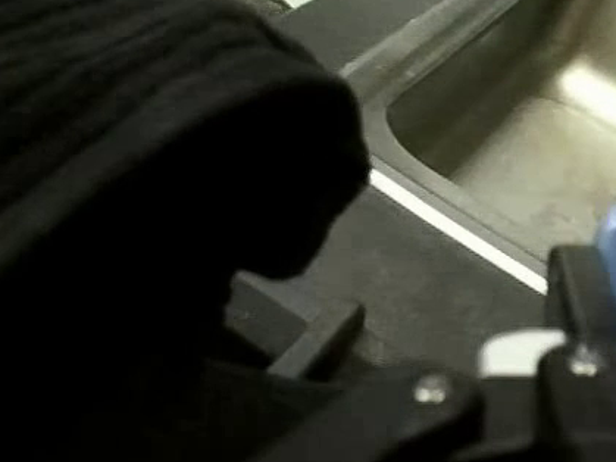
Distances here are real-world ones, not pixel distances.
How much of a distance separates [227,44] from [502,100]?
744 millimetres

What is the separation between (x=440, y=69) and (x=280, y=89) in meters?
0.544

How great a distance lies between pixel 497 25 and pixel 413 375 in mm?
705

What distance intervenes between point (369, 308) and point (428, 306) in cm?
3.1

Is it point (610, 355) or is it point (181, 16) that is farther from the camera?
point (181, 16)

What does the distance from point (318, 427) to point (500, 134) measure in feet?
2.622

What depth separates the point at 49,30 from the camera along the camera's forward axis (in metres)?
0.182

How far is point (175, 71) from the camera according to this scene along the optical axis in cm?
17.3

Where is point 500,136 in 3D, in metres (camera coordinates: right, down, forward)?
(0.161, -0.080, 0.888)

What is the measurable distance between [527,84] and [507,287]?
0.444 meters

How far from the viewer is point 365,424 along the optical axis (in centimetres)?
11.3

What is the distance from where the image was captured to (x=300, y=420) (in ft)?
0.927

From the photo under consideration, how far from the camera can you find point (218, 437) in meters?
0.266

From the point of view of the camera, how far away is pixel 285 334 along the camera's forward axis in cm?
33.8

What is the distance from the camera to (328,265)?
20.04 inches

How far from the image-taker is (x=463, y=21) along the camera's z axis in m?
0.748

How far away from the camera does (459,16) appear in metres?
0.751

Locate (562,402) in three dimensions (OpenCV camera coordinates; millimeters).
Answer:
(28, 19, 116)

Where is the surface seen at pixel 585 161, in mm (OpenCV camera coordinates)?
(243, -61, 920)
